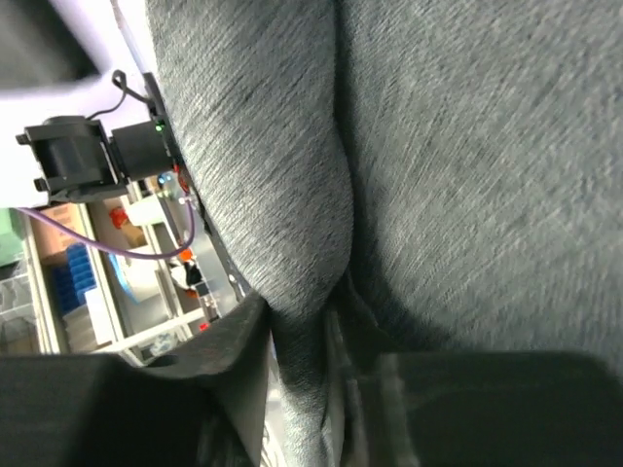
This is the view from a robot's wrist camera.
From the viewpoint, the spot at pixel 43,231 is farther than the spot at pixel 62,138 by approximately 2.11 metres.
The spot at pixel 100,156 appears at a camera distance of 0.41 metres.
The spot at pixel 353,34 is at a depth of 0.09 metres.
